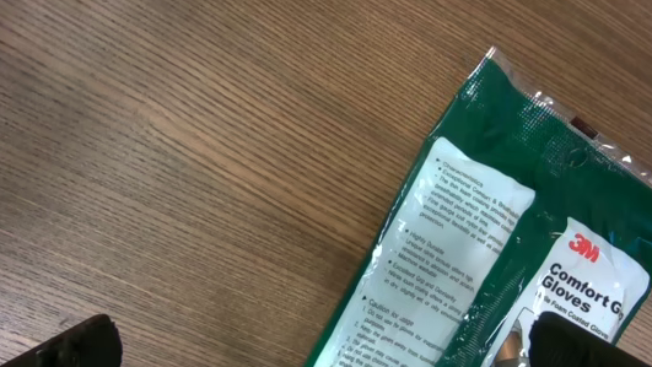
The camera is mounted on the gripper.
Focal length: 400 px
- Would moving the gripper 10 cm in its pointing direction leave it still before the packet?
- No
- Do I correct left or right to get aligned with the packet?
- Right
